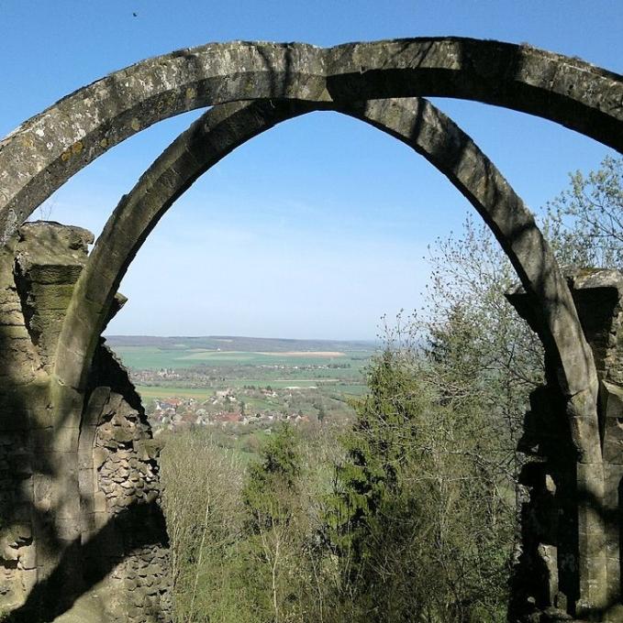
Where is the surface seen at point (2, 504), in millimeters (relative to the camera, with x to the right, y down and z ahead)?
(-2416, 1509, 5172)

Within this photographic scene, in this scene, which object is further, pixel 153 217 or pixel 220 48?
pixel 153 217

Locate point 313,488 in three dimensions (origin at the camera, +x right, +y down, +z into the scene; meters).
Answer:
(0.05, 5.14, 19.16)

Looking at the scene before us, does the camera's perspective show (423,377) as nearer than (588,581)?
No

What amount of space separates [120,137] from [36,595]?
3.89 metres

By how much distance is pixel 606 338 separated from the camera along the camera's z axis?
16.3ft

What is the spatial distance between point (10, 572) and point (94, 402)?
1.70 m

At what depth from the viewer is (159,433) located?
21.9m

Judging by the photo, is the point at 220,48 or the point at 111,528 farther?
the point at 111,528

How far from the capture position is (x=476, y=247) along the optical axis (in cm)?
1403

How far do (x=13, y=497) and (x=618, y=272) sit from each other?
496 cm

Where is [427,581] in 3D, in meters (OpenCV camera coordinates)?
(1.92, 4.50, 11.02)

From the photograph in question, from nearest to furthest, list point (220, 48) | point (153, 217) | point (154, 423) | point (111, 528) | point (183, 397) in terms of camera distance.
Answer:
point (220, 48) → point (153, 217) → point (111, 528) → point (154, 423) → point (183, 397)

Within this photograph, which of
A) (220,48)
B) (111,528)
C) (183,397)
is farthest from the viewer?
(183,397)

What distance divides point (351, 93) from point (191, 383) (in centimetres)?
6885

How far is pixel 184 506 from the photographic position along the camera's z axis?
57.8ft

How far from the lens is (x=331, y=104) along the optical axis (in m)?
3.66

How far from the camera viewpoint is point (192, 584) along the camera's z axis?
15875mm

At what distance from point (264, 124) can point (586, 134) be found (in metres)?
1.94

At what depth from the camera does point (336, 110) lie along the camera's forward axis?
12.6 ft

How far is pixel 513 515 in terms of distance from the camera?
498 inches

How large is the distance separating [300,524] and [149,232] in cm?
1437

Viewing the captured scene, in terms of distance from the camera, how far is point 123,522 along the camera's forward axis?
22.1 feet
